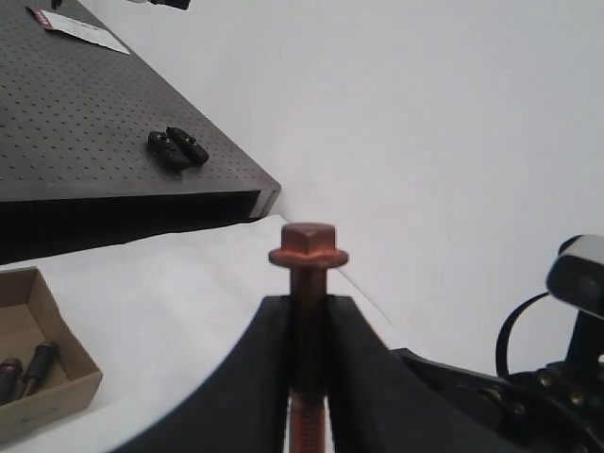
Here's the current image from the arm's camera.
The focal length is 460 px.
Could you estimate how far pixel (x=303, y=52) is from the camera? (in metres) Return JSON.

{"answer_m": 0.902}

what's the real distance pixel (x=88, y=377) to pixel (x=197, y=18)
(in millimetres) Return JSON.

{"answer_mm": 877}

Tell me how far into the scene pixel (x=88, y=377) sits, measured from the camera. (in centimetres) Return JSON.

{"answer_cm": 41.3}

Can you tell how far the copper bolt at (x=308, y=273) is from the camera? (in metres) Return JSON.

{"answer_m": 0.108}

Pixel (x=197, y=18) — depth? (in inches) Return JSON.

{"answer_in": 42.1}

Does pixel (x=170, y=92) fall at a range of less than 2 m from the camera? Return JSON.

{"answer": true}

